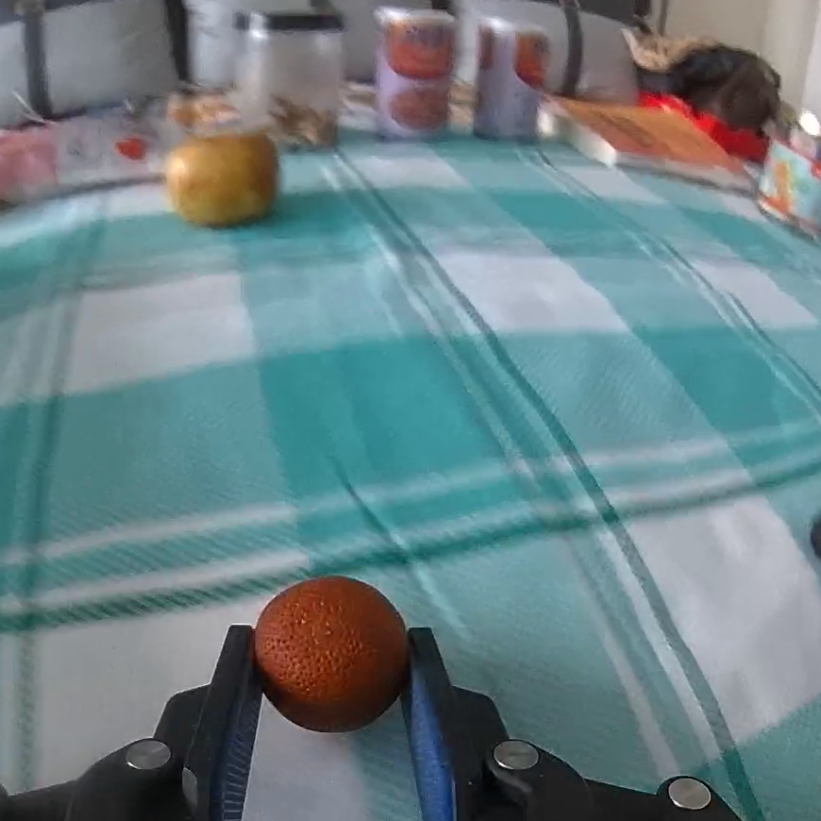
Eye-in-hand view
**Question:** Suppose a depth sensor read the small dark orange fruit seen at column 331, row 652 as exactly as far away as the larger yellow-green fruit seen at column 223, row 178, and the reading for the larger yellow-green fruit seen at column 223, row 178 was accurate. Was the reading for the small dark orange fruit seen at column 331, row 652 too low or too high?
1. too low
2. too high
**Answer:** 2

**Question:** Which is nearer to bumping into the top border of the picture: the larger yellow-green fruit seen at column 223, row 178 or the small dark orange fruit seen at column 331, row 652?
1. the larger yellow-green fruit
2. the small dark orange fruit
**Answer:** 1

**Question:** If you cut the photo in half but wanted to keep the larger yellow-green fruit seen at column 223, row 178, which half would you throw away, left or right?
1. left
2. right
**Answer:** 2

**Question:** Assuming they are the same real size, which would fill less of this camera's frame, the larger yellow-green fruit seen at column 223, row 178 or the small dark orange fruit seen at column 331, row 652?
1. the larger yellow-green fruit
2. the small dark orange fruit
**Answer:** 1

